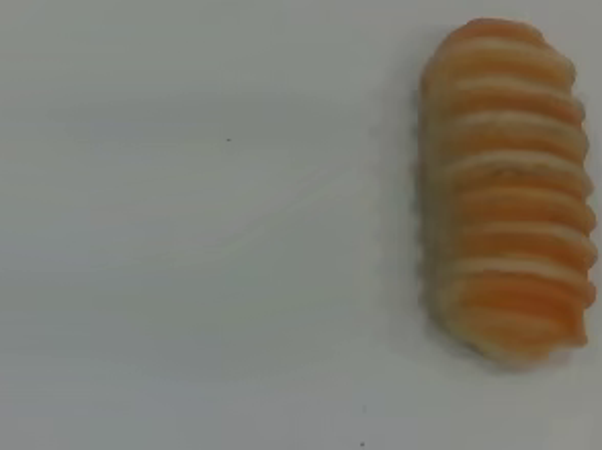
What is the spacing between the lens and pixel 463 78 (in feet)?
1.664

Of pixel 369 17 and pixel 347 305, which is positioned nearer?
pixel 347 305

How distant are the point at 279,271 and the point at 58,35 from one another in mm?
146

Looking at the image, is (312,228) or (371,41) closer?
(312,228)

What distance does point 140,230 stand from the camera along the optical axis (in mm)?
501

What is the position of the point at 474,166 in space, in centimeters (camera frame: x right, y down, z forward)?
(6.5, -2.2, 48.1)

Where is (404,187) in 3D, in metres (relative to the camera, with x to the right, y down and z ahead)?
(0.043, -0.016, 0.521)

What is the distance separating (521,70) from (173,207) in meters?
0.150

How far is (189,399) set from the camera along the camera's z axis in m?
0.468

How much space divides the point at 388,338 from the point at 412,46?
14.1 centimetres

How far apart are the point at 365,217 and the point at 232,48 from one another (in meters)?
0.099

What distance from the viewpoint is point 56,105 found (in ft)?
1.723

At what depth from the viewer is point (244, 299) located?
1.608ft

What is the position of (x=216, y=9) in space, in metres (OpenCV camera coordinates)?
(-0.038, -0.096, 0.557)

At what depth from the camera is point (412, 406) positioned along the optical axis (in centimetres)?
47.5

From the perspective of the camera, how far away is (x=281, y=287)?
0.494 meters

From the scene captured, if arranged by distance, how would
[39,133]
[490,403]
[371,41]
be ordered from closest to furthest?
1. [490,403]
2. [39,133]
3. [371,41]

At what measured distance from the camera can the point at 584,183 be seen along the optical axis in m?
0.493

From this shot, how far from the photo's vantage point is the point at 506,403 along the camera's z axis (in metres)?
0.479

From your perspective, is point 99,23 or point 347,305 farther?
point 99,23

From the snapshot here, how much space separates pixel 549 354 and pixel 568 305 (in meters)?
0.036

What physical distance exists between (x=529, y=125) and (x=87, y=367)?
0.637ft

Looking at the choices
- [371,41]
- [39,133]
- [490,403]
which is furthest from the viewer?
[371,41]
